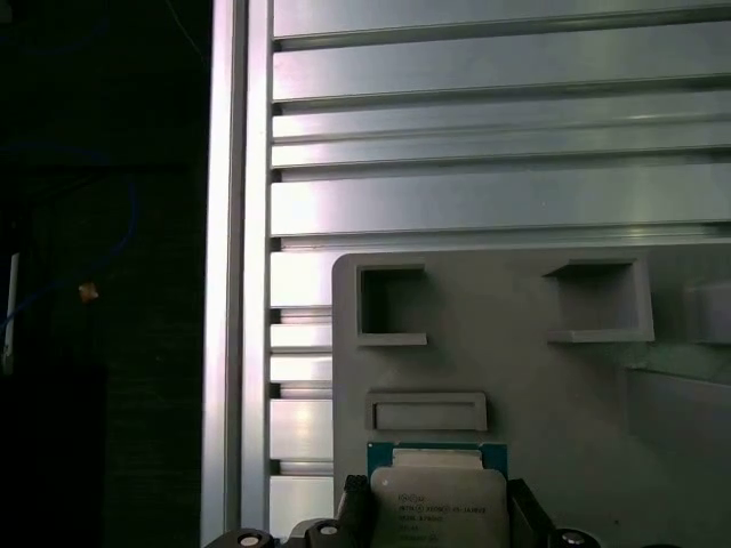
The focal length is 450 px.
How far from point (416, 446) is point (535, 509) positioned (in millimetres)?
38

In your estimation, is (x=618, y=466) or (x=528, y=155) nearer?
(x=618, y=466)

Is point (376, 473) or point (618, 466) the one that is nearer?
point (376, 473)

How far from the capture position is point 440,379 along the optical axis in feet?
0.742

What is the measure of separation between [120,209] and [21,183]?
0.234m

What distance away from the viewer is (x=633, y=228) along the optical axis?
0.233 m

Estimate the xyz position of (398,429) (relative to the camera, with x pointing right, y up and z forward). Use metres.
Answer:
(0.015, -0.073, 0.218)

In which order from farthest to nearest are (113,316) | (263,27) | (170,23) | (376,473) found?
(170,23) → (113,316) → (263,27) → (376,473)

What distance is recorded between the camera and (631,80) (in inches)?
9.45

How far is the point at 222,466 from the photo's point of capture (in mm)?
237

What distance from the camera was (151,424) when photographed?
42.32 inches

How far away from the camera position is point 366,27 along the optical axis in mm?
259

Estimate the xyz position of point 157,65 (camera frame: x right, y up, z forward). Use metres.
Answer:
(-0.560, 0.572, 1.195)

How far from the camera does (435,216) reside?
0.243m

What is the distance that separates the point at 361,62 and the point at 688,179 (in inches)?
7.33

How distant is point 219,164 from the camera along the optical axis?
0.839 feet

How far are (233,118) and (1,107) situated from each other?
1.384 metres
